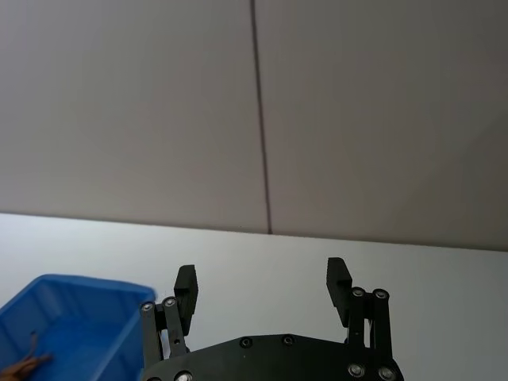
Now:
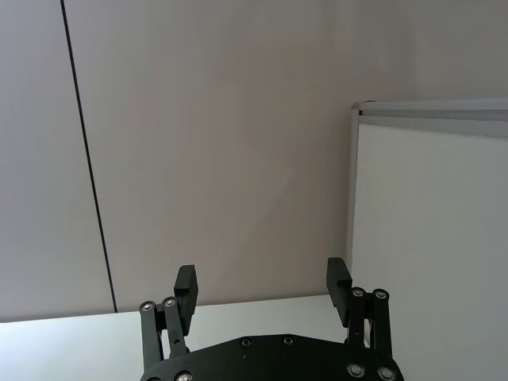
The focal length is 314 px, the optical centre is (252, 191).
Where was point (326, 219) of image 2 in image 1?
out of view
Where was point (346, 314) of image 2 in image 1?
on the gripper
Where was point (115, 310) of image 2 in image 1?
[269, 231]
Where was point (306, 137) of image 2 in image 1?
out of view
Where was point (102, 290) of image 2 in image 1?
[260, 211]
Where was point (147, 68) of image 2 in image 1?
out of view
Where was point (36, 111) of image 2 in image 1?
[205, 12]
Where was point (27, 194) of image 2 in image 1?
[195, 107]
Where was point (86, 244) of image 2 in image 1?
[247, 163]
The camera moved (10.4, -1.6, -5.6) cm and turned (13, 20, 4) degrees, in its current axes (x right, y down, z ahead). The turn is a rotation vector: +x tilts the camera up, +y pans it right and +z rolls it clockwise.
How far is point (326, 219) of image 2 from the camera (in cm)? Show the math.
Same point in image 1: out of view, so can't triangulate
Estimated depth ≈ 55.4 cm
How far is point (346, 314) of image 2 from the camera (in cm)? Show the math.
Same point in image 1: it moves with the camera, so can't triangulate
Estimated depth ≈ 14.5 cm
